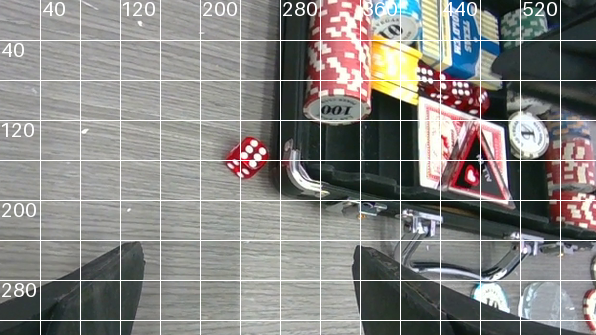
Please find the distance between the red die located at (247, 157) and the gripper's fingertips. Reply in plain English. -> That's about 9.0 centimeters.
